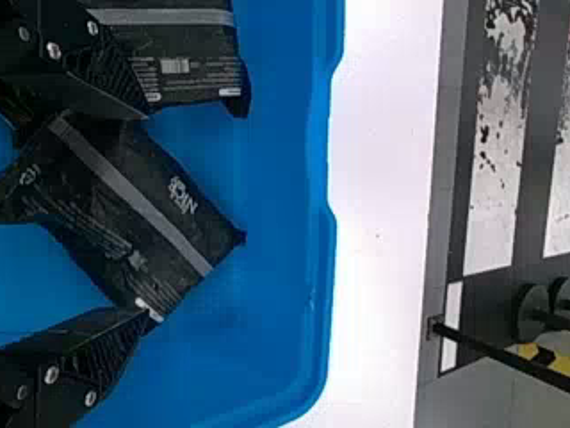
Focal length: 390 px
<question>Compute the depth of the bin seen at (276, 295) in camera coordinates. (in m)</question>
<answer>0.241</answer>
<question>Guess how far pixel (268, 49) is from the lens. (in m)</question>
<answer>0.230</answer>
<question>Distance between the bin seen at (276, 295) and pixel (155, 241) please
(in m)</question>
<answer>0.082</answer>
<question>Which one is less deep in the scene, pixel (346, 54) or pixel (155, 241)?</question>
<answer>pixel (155, 241)</answer>
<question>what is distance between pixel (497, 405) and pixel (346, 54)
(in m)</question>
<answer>2.342</answer>
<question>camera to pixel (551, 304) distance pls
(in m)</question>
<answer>2.212</answer>
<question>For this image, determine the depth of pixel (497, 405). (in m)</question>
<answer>2.035</answer>
